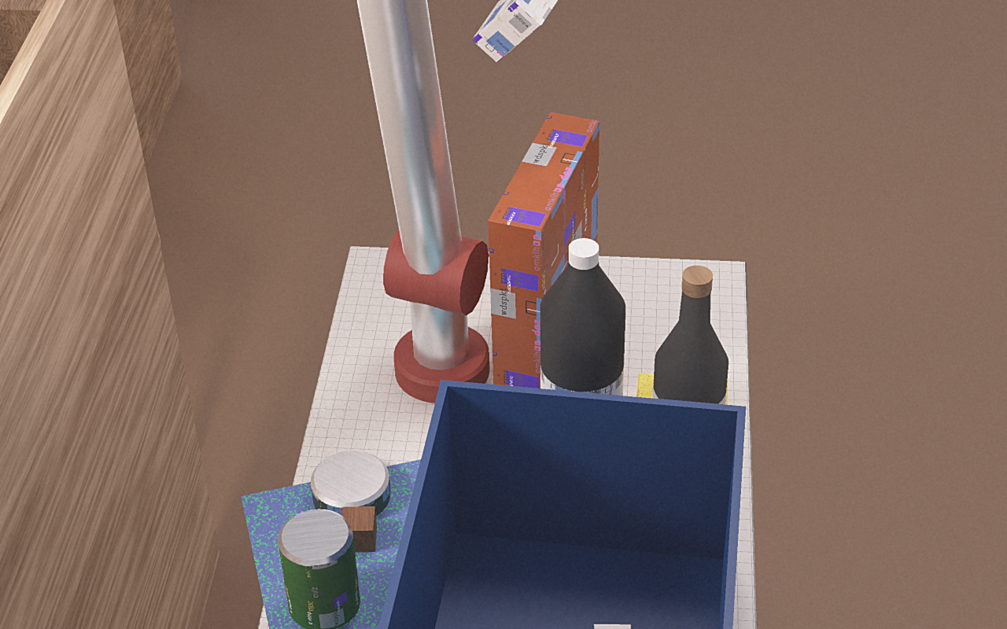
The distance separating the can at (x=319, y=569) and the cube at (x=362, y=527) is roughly 0.4ft.
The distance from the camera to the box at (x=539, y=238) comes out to 5.9ft.
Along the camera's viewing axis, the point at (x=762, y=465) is 9.2ft out.
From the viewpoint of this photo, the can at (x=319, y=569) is 5.6ft away.
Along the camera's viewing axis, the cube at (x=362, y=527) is 6.0ft out.
